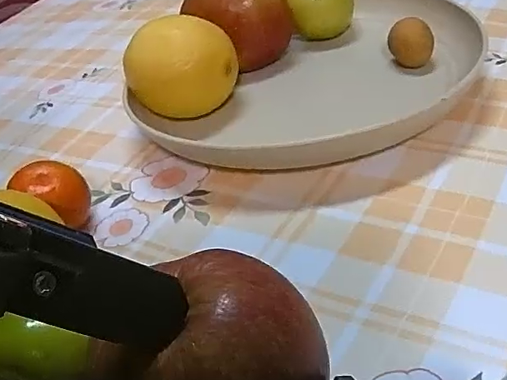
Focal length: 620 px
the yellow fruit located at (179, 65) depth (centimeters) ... 30.1
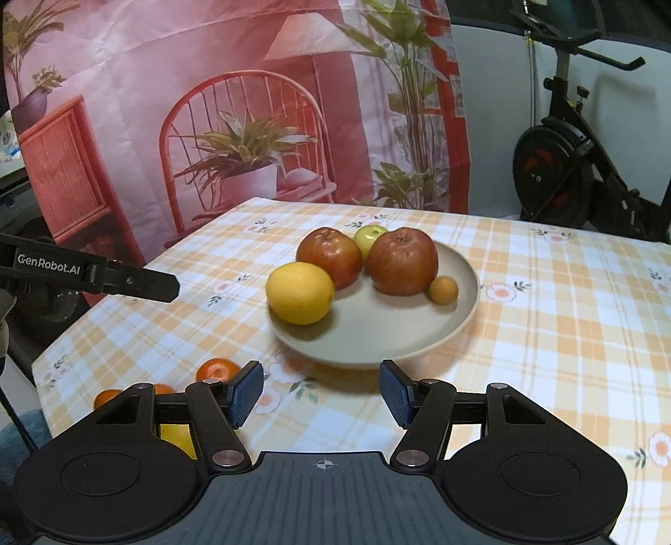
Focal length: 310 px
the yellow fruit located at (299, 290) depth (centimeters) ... 25.9
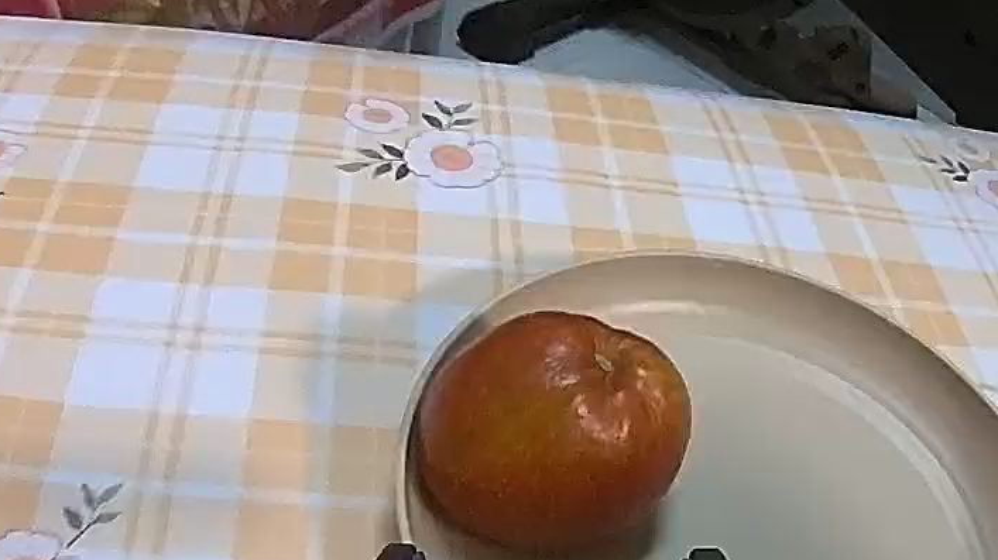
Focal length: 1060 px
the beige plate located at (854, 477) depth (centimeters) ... 31.9
